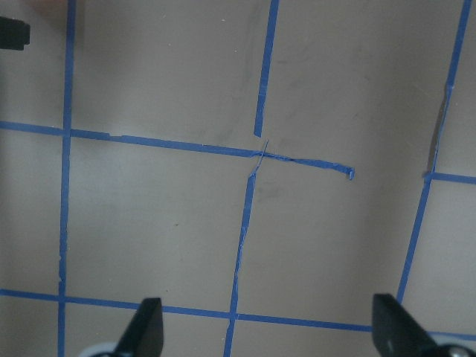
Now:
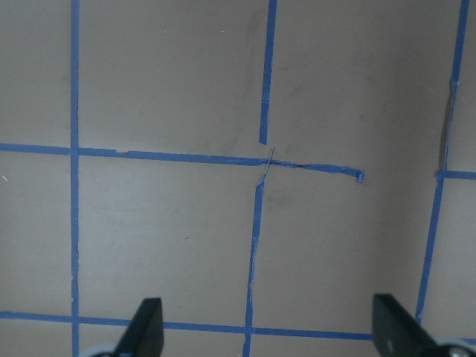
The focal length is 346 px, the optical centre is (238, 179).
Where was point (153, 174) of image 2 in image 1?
[146, 160]
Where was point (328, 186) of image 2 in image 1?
[318, 181]
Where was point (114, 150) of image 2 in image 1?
[108, 134]
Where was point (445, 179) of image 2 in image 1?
[433, 181]
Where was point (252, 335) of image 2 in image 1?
[236, 320]
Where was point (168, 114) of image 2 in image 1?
[164, 100]
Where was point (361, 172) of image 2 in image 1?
[351, 170]
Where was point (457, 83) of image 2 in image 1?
[451, 88]
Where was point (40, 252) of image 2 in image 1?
[29, 231]
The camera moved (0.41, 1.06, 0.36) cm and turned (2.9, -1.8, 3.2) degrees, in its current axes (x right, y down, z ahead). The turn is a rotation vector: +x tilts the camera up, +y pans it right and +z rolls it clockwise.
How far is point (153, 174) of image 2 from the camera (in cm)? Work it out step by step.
Match in image 1: (146, 160)
Lens distortion: small
With the camera's turn undone = (146, 160) rotated by (-2.9, 1.8, -3.2) degrees = (157, 182)
Parallax in y = 182 - 174 = 8 px, too small to triangulate
Depth ~ 45.3 cm
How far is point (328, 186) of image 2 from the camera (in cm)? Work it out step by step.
Match in image 1: (318, 181)
Lens distortion: small
With the camera's turn undone = (318, 181) rotated by (-2.9, 1.8, -3.2) degrees = (330, 194)
Parallax in y = 194 - 186 = 8 px, too small to triangulate
Depth ~ 45.5 cm
